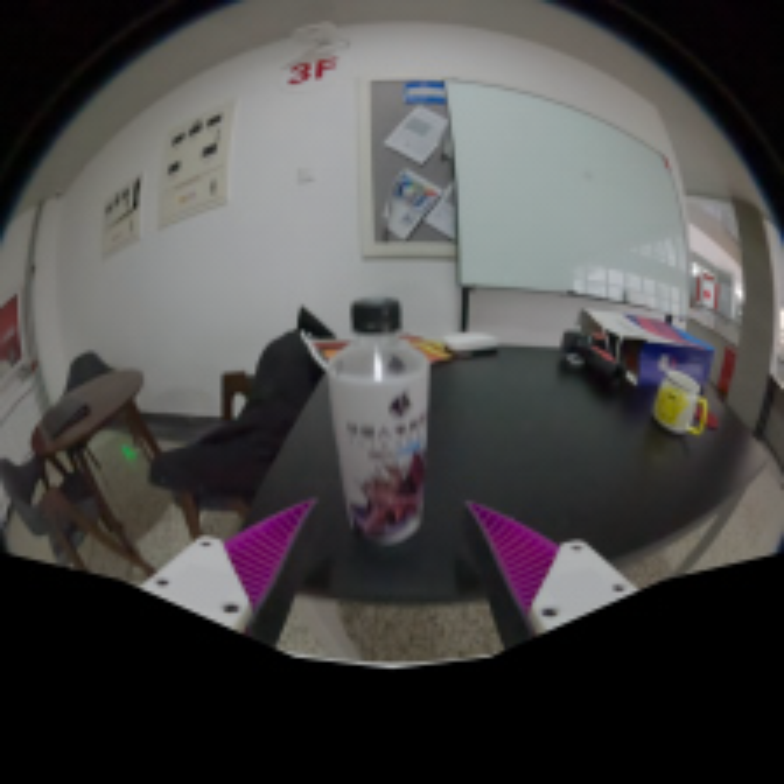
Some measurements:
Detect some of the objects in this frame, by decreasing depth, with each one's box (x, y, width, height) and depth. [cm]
- white poster: [424, 182, 31, 60]; 120.6 cm
- white poster: [385, 168, 56, 74]; 117.6 cm
- black chair: [150, 308, 182, 231]; 61.1 cm
- clear plastic bottle: [329, 298, 101, 244]; 17.4 cm

